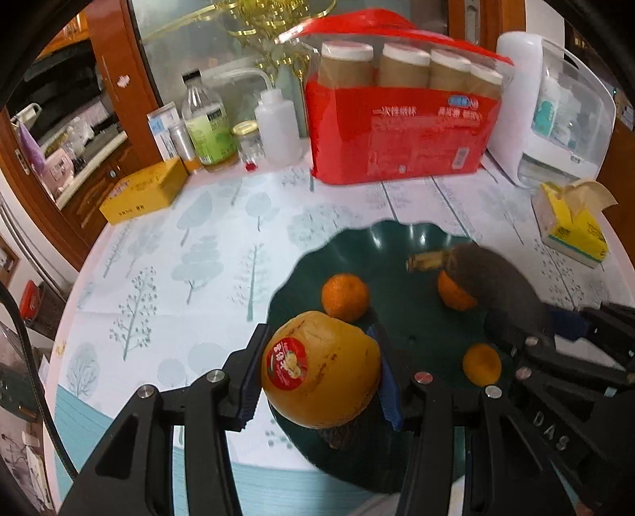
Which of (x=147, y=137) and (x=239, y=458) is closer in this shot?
(x=239, y=458)

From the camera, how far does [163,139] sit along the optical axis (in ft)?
1.239

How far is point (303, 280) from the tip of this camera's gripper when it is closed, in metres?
0.089

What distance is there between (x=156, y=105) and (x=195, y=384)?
0.558m

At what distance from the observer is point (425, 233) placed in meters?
0.230

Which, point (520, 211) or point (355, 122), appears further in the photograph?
point (520, 211)

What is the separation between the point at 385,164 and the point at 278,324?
0.243 meters

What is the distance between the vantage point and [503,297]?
0.359 ft

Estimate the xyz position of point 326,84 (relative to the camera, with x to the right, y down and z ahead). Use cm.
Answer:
(1.1, -18.8, 19.6)

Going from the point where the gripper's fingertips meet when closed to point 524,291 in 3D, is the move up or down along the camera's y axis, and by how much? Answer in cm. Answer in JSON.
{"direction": "up", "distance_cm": 2.2}

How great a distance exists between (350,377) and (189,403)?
56mm

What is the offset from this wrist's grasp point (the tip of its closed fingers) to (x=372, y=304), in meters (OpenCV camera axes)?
(0.051, -0.003, 0.081)

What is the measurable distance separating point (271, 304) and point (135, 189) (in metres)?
0.367

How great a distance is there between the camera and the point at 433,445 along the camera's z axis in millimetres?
45

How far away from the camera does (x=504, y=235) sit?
0.809ft

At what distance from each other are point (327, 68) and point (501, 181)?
0.337 meters

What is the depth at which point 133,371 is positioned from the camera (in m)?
0.194

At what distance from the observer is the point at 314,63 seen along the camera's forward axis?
185 millimetres

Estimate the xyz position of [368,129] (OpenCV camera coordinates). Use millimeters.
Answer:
(60, -160, 242)

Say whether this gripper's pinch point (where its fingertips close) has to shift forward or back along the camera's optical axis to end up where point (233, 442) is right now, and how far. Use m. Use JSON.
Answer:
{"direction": "forward", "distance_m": 0.025}

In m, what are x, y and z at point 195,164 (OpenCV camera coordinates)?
(-0.234, -0.201, 0.399)

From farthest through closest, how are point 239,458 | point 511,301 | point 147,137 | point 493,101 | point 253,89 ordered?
1. point 147,137
2. point 253,89
3. point 493,101
4. point 239,458
5. point 511,301

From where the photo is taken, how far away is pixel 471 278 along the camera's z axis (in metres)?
0.126

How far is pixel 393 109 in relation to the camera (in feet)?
0.720

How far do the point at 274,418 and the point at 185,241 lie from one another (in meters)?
0.252

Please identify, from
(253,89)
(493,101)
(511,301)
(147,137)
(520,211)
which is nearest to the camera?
(511,301)

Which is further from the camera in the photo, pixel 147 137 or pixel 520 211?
pixel 147 137
